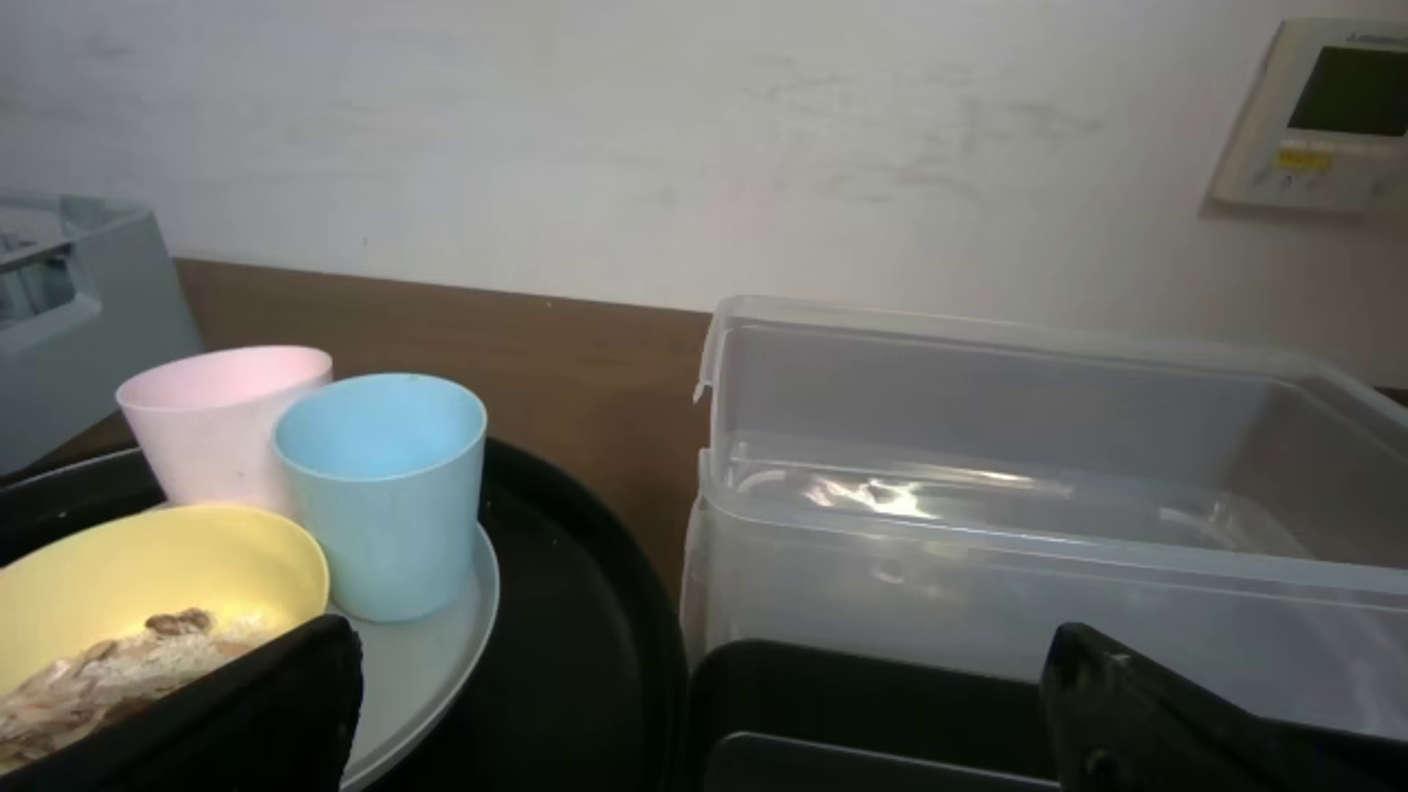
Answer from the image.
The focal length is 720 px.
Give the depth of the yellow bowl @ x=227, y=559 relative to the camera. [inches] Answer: 10.6 in.
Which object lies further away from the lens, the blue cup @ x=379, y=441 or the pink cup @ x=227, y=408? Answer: The blue cup.
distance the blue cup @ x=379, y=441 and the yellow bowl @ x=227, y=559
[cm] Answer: 7.0 cm.
